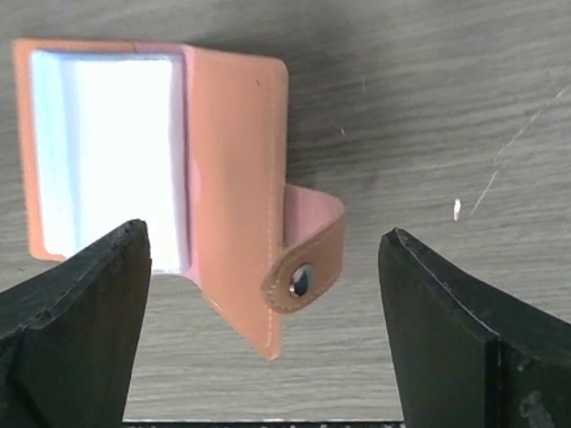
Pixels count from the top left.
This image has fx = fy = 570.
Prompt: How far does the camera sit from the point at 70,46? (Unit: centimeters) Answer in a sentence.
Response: The distance between the lens and the point at 70,46 is 24.4 centimeters.

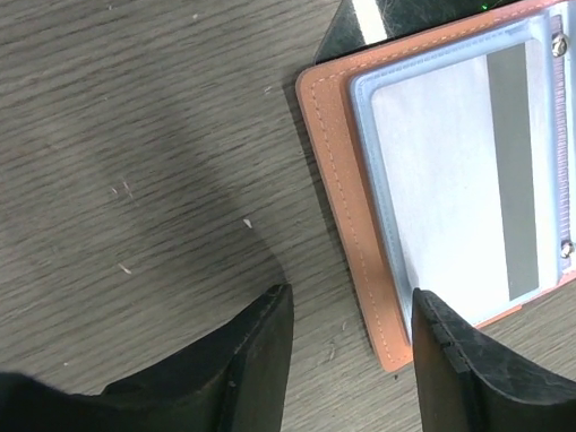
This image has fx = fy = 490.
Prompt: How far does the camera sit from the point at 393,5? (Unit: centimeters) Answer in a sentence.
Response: The distance between the lens and the point at 393,5 is 12.8 centimeters.

